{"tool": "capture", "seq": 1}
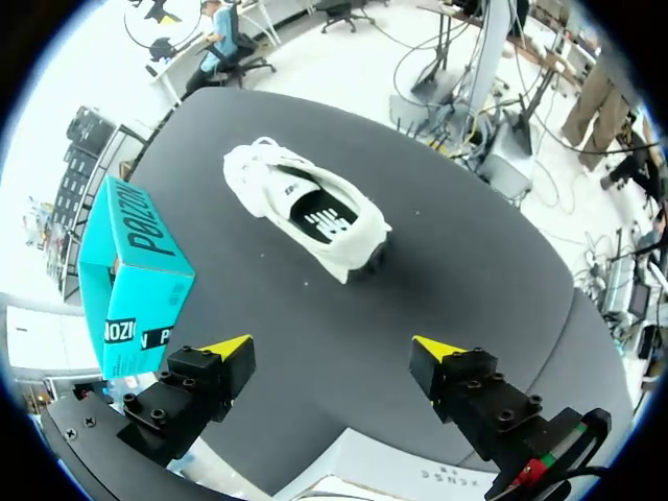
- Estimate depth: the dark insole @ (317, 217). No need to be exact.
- About 10 inches
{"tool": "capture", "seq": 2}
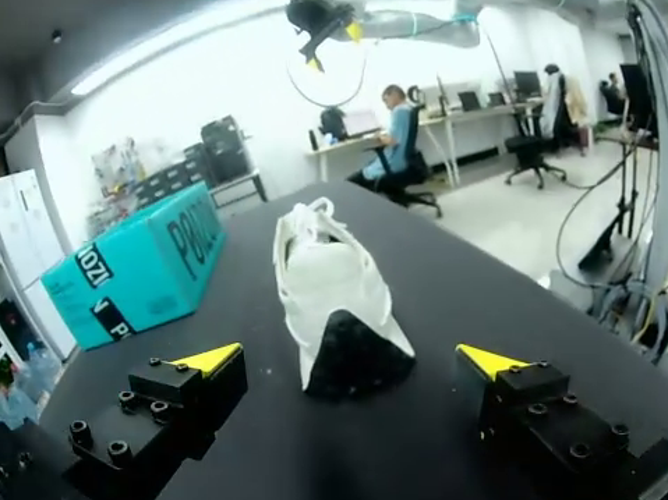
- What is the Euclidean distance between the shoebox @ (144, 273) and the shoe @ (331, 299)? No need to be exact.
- About 13 inches
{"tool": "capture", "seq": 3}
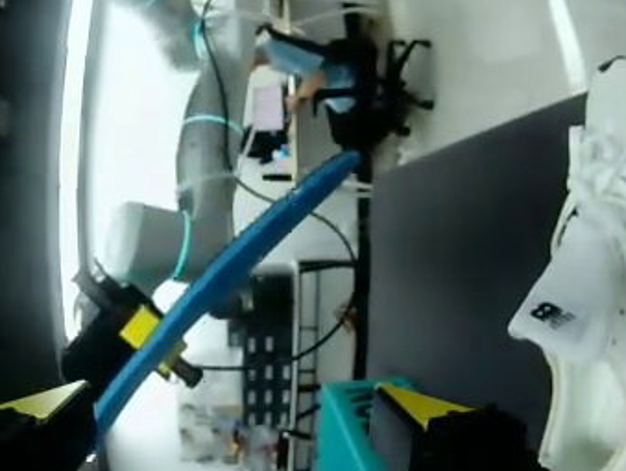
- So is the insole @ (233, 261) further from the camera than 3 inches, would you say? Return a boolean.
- True
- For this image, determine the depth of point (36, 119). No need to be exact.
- About 99 inches
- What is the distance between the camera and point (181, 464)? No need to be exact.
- About 127 inches
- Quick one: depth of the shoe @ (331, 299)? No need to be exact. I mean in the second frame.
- About 7 inches
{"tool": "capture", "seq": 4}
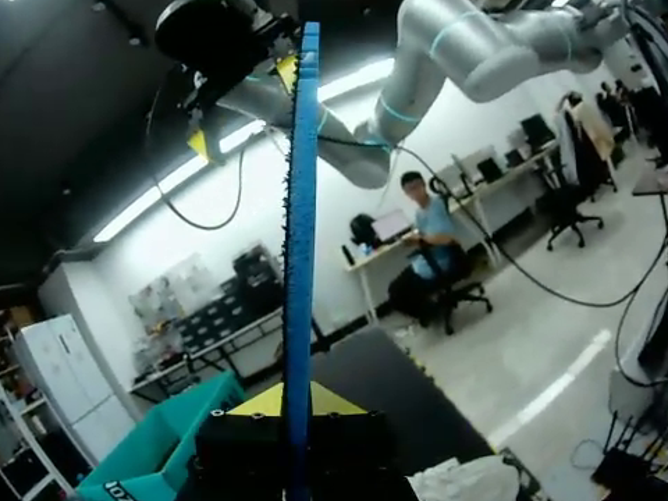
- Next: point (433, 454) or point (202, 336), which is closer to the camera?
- Point (433, 454)
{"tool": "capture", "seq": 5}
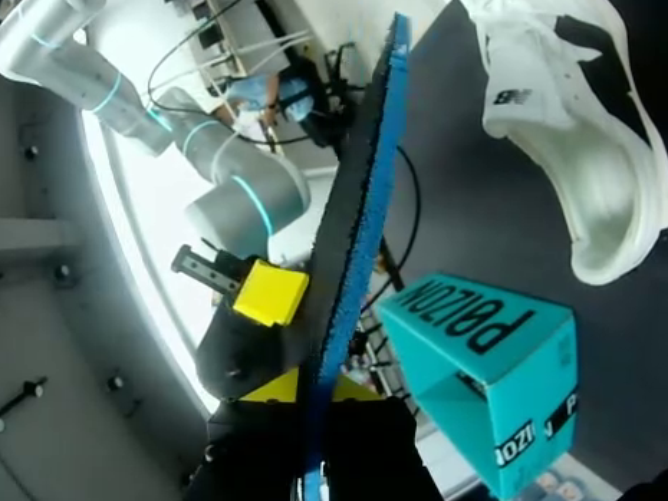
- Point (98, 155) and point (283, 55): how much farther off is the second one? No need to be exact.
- About 24 inches
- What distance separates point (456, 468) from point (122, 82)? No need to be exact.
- About 136 inches
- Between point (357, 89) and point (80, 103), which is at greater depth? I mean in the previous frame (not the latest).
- Point (357, 89)
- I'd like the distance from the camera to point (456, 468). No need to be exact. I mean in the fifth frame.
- About 88 inches
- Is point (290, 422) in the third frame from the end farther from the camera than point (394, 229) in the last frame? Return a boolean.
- True
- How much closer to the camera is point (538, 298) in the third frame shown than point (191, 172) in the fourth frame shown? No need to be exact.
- 106 inches
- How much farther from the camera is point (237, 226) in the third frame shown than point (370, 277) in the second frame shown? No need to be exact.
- 115 inches
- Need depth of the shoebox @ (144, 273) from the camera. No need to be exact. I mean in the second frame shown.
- About 14 inches
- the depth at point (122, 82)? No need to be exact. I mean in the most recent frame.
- About 15 inches
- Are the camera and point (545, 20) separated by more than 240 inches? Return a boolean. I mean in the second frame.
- False
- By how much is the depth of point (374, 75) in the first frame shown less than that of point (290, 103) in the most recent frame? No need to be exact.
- 24 inches
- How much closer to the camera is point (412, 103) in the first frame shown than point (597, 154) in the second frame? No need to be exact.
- 72 inches
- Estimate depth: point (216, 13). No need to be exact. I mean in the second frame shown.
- About 79 inches
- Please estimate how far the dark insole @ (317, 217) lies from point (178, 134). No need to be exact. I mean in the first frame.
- About 23 inches
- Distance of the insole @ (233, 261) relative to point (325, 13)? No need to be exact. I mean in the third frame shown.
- About 126 inches
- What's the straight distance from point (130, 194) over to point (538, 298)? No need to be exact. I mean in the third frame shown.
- About 129 inches
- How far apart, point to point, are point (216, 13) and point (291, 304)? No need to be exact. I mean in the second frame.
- About 125 inches
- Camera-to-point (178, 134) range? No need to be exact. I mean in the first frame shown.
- About 18 inches
